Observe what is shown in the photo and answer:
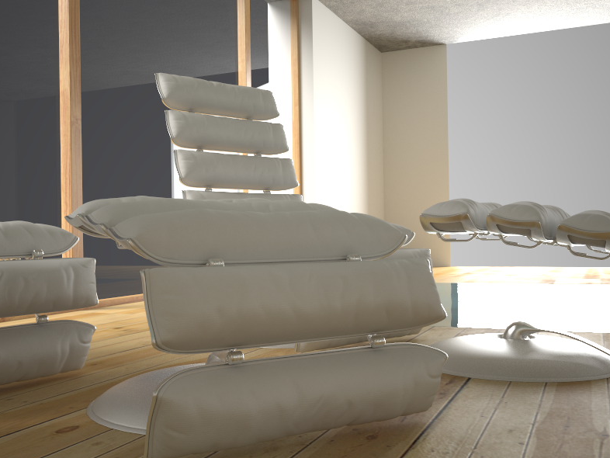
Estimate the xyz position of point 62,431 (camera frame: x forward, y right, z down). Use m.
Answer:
(1.23, -0.44, 0.37)

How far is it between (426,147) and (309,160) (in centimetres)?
220

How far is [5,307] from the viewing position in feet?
4.91

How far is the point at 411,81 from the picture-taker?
7790 millimetres

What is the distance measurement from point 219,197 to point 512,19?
17.4 feet

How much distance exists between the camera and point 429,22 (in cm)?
687

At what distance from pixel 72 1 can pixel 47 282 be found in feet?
7.44

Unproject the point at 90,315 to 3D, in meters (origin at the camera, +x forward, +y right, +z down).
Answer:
(3.14, -0.99, 0.40)

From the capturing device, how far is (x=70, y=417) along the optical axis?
52.2 inches

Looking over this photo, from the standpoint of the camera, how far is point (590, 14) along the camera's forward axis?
6735mm

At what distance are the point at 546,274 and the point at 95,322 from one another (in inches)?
166

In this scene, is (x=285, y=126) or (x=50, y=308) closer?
(x=50, y=308)

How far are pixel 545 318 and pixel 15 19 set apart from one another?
2.63 meters

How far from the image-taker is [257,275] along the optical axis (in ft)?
3.52

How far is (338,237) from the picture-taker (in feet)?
4.21

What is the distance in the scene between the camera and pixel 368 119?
7417 millimetres

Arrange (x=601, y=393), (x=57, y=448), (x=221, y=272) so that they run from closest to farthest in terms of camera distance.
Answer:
1. (x=221, y=272)
2. (x=57, y=448)
3. (x=601, y=393)

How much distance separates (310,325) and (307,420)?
0.15m

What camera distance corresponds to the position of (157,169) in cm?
406

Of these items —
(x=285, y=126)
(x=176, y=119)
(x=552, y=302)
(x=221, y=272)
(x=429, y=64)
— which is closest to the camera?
(x=221, y=272)

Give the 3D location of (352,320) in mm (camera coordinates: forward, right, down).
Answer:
(1158, 80, 153)

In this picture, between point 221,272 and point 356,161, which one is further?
point 356,161
